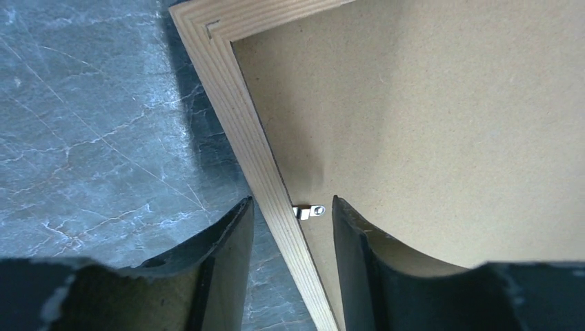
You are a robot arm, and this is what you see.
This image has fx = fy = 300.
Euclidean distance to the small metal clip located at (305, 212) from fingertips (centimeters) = 2.6
